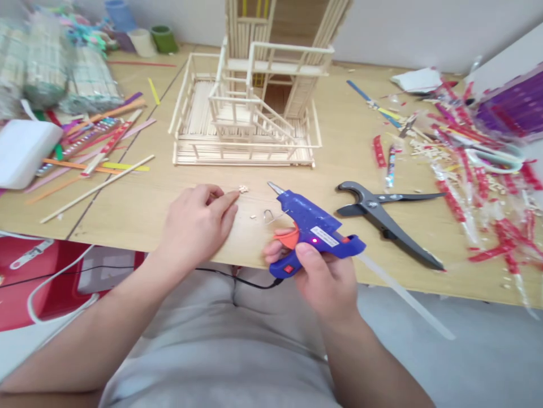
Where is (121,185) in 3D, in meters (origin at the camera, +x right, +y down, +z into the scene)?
(-0.231, -0.038, 0.244)

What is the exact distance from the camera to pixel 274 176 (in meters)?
0.296

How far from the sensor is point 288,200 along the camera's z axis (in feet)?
0.609

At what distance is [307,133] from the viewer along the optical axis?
0.335 meters

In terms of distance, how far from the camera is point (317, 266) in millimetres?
170

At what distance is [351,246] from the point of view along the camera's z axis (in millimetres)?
174

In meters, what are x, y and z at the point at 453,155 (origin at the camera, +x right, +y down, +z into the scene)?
(0.335, -0.120, 0.380)

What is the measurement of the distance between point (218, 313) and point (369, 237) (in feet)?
1.036

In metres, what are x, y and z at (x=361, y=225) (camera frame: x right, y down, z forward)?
(0.133, 0.043, 0.289)

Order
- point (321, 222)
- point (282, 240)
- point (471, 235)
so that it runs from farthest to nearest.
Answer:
point (471, 235) > point (282, 240) > point (321, 222)

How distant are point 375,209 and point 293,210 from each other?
16.6 cm

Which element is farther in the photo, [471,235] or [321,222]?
[471,235]

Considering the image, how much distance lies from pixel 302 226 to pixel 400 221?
20.3cm

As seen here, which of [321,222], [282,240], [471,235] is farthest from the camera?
[471,235]

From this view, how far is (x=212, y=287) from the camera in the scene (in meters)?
0.341

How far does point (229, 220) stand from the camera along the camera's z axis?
0.777ft

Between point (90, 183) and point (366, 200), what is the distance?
418 mm

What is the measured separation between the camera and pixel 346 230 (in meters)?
0.281

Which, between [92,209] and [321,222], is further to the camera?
[92,209]

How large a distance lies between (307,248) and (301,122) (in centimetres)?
31.4

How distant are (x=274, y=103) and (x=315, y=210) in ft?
1.075

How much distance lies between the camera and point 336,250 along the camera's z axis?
176 mm
